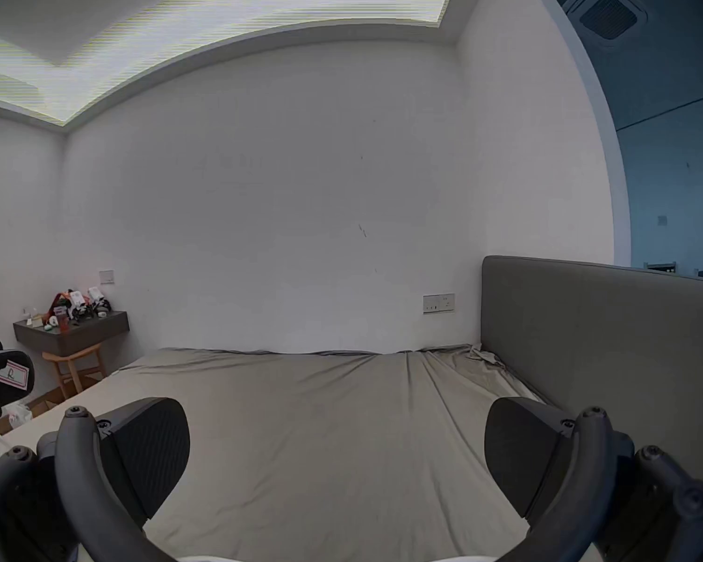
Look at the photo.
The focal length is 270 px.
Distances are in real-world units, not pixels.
The spot at pixel (124, 278) to the spot at pixel (569, 252), how far?
About 2.44 m
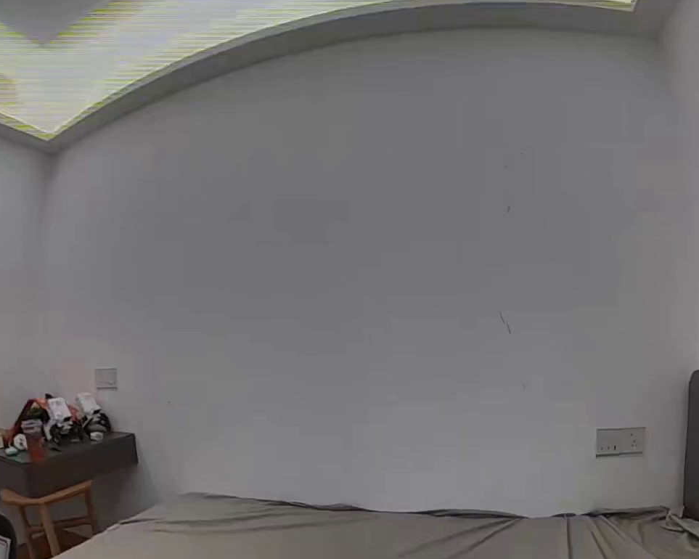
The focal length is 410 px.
The spot at pixel (399, 239) to the spot at pixel (260, 316), how far?
About 0.60 m
